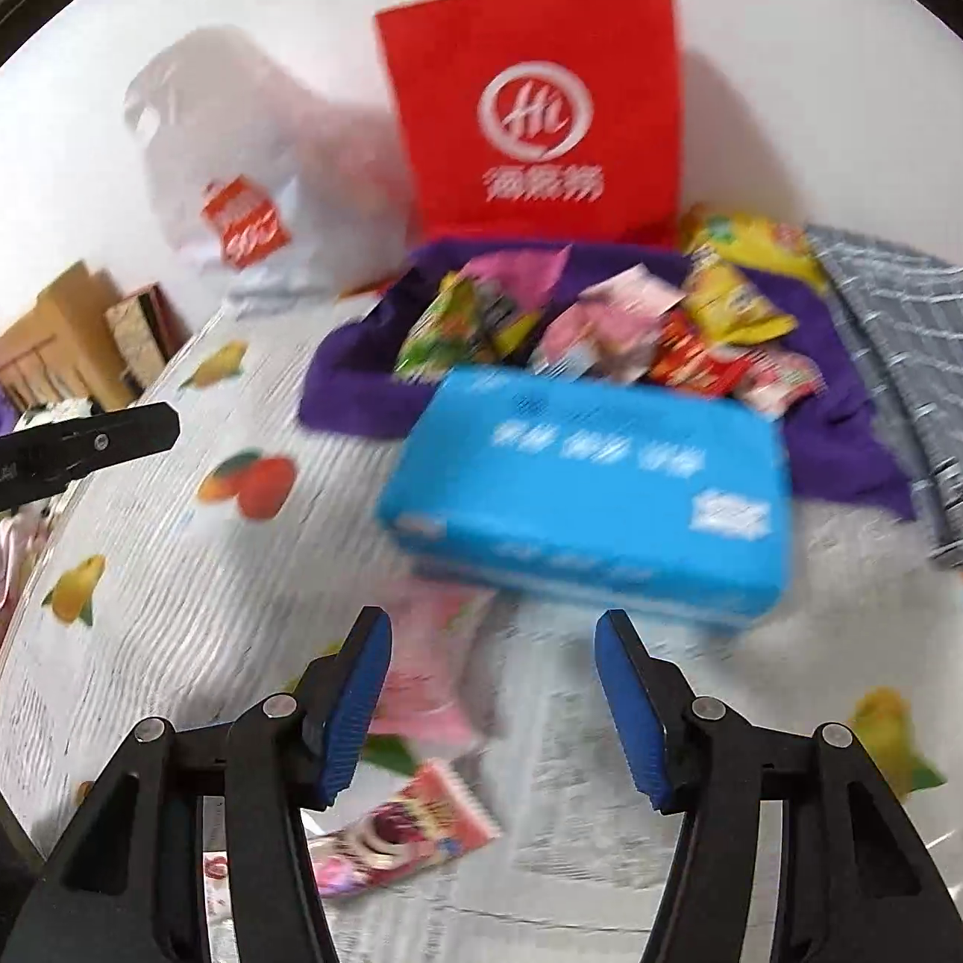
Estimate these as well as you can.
Would you say the white plastic bag at (237, 188) is farther from the viewer than the pink packet at (431, 665), or closer to the viewer? Answer: farther
In image coordinates, must the pink packet at (431, 665) move up or down to reach the light blue box at (588, 494)? Answer: up
Which side is the red-and-pink packet at (401, 829) on compared to the light blue box at (588, 494) in the image, right or left? Answer: left
